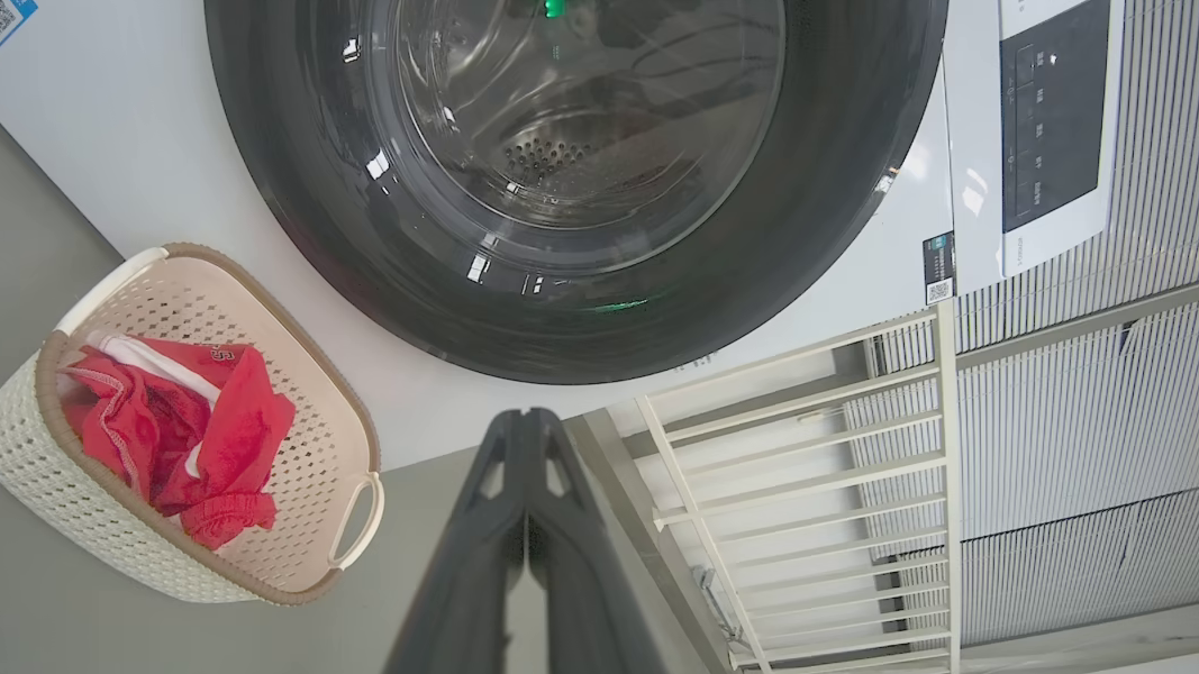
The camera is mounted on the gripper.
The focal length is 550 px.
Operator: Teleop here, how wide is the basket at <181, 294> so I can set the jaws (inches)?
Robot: 11.4 inches.
